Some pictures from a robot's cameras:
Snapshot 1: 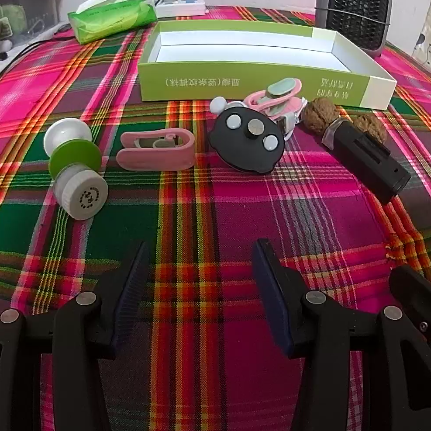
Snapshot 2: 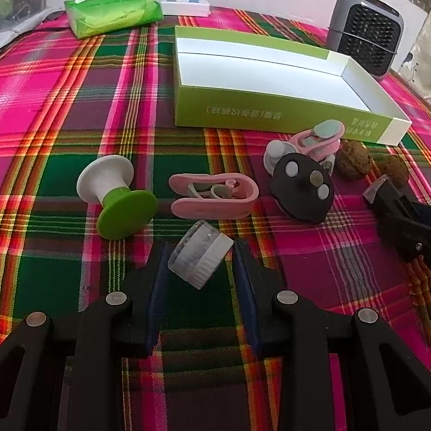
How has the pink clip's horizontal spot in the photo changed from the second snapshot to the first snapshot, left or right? left
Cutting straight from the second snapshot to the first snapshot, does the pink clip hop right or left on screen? left
